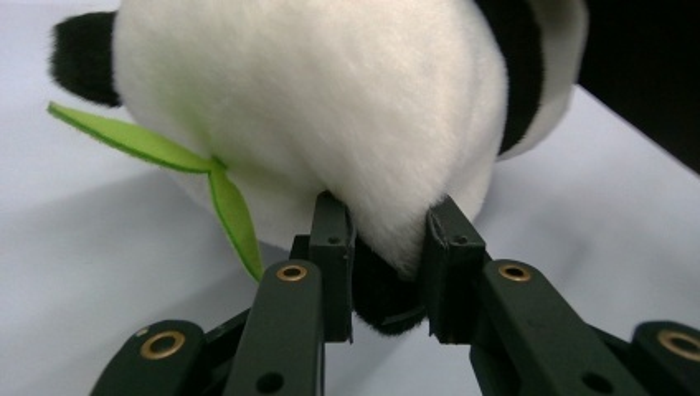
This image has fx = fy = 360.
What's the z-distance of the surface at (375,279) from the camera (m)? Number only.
0.095
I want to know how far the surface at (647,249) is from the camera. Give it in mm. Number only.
277
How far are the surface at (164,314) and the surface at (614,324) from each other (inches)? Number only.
9.6
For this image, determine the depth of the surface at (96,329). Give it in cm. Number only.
12.2
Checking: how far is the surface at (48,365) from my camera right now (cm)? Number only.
11.3
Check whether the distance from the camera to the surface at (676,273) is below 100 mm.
no
